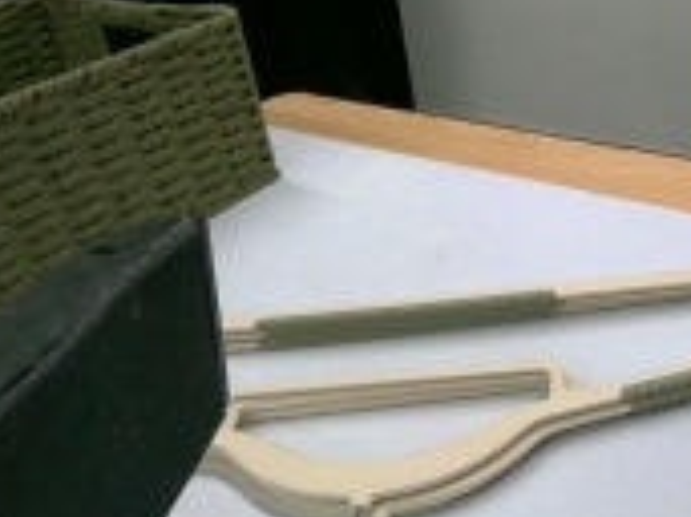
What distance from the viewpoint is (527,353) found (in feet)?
1.34

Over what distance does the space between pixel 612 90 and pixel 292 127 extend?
3.576 ft

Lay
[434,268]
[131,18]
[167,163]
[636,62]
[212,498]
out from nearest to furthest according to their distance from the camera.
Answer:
[212,498]
[434,268]
[167,163]
[131,18]
[636,62]

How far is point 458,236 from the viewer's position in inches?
20.25

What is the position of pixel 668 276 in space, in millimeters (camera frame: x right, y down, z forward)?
(159, 10, 416)

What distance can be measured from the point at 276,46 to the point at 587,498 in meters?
1.35

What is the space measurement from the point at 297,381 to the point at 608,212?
20.4 centimetres

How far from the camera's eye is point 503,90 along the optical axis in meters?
1.85

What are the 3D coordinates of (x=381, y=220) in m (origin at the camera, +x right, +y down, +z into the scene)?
(0.024, -0.024, 0.552)

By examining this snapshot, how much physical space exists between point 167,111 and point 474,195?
193 millimetres

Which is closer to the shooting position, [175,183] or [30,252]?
[30,252]

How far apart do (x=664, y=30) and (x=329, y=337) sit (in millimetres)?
1290

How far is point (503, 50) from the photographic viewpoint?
5.902 feet

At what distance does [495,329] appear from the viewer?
0.43m

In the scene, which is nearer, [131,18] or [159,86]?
[159,86]

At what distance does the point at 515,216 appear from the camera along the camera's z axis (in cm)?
52.0

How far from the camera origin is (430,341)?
1.435ft

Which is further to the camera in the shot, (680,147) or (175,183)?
(680,147)

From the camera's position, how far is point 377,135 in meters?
0.71

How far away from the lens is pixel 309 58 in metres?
1.56

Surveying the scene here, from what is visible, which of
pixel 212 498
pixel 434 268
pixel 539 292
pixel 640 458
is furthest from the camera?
pixel 434 268

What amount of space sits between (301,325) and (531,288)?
0.12 m

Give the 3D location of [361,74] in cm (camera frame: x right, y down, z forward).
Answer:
(3.6, -35.3, 170.1)
